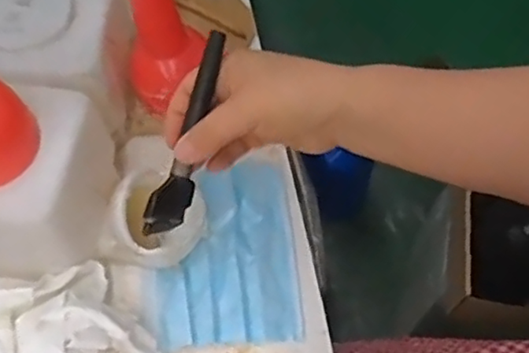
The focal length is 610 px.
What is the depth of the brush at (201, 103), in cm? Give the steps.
Edge pixels: (223, 33), (147, 236)
True size across the view ≈ 14.4 cm
Size in the image = √((223 − 147)² + (236 − 33)²) = 217 px
Depth = focal length × true size ÷ size in the image = 610 × 14.4 ÷ 217 = 40.5 cm
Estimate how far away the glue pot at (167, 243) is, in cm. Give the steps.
Edge pixels: (108, 218), (206, 218)
True size across the view ≈ 7.3 cm
Size in the image = 206 − 108 = 98 px
Depth = focal length × true size ÷ size in the image = 610 × 7.3 ÷ 98 = 45.4 cm
